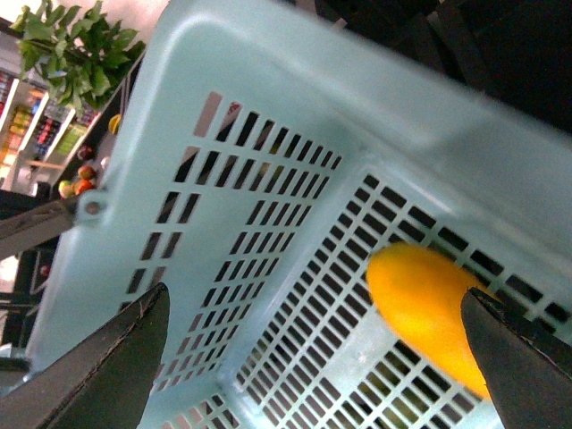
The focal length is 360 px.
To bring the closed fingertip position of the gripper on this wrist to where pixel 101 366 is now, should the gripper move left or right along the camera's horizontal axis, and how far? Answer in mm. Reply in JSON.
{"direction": "left", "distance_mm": 44}

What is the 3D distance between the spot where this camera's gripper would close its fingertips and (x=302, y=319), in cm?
26.1

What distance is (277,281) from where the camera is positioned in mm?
353

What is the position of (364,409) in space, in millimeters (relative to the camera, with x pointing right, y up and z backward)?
(68, -166, -308)

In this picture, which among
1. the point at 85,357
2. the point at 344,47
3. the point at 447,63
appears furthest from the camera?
the point at 447,63

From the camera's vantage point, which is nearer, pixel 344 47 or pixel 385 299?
pixel 344 47

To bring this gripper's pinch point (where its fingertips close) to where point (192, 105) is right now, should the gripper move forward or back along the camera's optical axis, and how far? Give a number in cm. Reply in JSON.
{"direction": "forward", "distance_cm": 7.2}

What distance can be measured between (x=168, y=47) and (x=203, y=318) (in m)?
0.219

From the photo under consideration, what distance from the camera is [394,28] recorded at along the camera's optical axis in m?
0.567

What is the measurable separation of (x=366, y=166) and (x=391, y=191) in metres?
0.030

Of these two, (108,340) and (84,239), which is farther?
(84,239)

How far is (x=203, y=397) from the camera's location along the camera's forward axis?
0.365m

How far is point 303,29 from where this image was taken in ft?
0.380

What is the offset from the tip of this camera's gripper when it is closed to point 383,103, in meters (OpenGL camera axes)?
(0.020, 0.055, 0.000)

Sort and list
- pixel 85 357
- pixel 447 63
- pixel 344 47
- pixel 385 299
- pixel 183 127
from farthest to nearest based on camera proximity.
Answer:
1. pixel 447 63
2. pixel 385 299
3. pixel 183 127
4. pixel 344 47
5. pixel 85 357

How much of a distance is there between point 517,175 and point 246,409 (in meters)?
0.371

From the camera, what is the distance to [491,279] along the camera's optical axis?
262mm

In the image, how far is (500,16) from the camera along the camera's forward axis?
518 mm

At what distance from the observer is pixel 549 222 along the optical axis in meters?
0.081

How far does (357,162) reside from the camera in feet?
1.017

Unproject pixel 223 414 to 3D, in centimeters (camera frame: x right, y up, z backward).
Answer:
(-6.5, -20.5, -37.0)

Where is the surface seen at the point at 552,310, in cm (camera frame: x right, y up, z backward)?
(18.7, -6.5, -24.8)

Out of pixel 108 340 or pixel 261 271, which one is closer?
pixel 108 340

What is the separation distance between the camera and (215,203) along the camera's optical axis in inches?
9.01

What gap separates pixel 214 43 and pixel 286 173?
0.123 metres

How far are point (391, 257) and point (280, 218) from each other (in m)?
0.093
